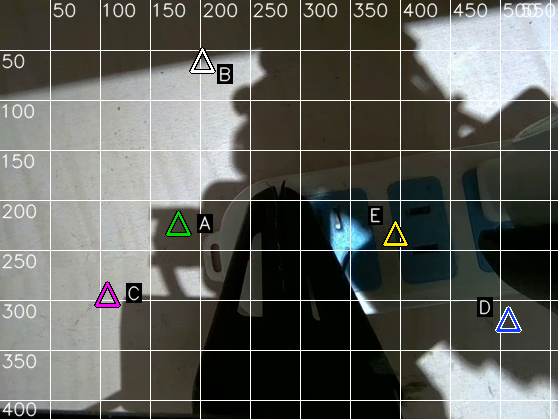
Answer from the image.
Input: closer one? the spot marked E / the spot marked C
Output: spot marked E
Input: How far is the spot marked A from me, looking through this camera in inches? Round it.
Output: 6
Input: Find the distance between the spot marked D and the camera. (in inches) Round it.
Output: 6
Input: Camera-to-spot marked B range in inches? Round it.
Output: 6
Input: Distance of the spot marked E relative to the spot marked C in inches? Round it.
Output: 5
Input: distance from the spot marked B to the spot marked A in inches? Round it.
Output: 3
